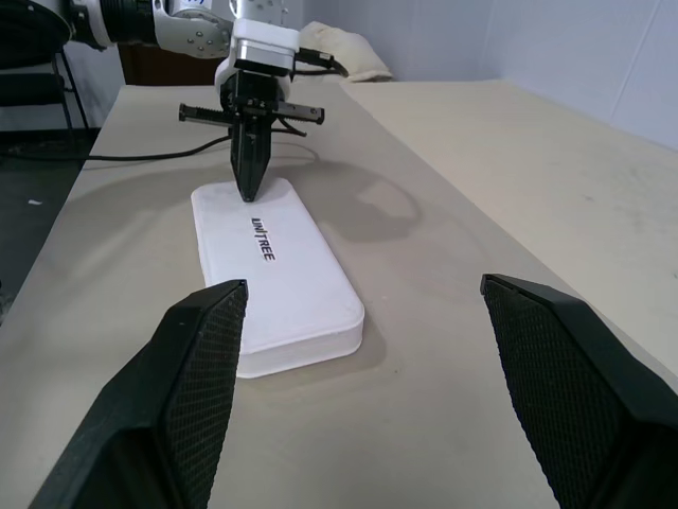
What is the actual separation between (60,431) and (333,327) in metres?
0.143

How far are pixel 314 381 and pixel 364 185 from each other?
0.823 ft

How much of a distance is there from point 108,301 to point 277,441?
0.151 m

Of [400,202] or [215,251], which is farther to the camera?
[400,202]

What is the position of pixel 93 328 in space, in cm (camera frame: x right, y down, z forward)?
(-14.4, 4.5, 25.1)

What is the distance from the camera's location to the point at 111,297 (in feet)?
0.899

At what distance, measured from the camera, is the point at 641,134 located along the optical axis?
2.057 feet

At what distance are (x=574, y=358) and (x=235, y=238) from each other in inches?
10.57

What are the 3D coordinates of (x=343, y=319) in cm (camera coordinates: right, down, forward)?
(0.7, 3.9, 24.3)

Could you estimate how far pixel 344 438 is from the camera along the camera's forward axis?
0.664 feet

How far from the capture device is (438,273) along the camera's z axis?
1.046 feet

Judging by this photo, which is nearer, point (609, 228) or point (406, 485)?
point (406, 485)

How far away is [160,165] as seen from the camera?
1.428 ft

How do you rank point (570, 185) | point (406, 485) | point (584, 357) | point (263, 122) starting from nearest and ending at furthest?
point (584, 357) < point (406, 485) < point (263, 122) < point (570, 185)

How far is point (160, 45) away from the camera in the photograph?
1.219 ft

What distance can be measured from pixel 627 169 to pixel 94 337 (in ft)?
1.987

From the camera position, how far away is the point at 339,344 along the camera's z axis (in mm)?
239

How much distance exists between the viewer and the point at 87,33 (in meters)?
0.355

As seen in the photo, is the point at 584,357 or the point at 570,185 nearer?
the point at 584,357

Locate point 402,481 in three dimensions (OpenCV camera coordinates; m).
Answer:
(0.031, 0.101, 0.184)

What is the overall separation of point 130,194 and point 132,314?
0.164 meters

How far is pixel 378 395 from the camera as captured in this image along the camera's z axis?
0.225m

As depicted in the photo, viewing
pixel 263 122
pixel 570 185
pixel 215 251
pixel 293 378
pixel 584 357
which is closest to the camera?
pixel 584 357
